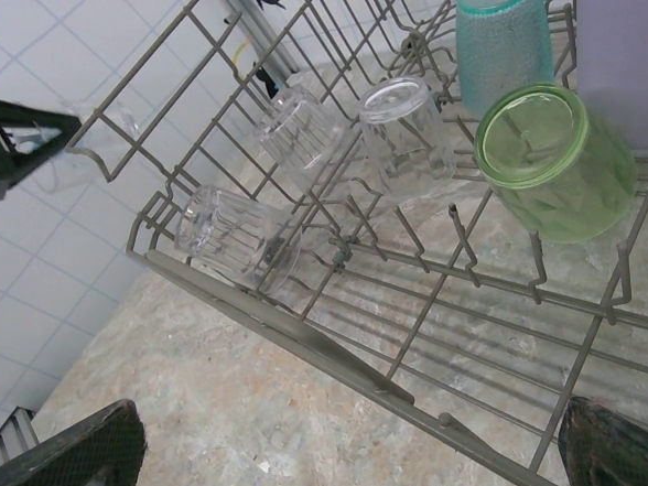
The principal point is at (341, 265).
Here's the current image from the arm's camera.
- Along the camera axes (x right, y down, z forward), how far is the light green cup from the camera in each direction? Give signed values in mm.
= (117, -52, 230)
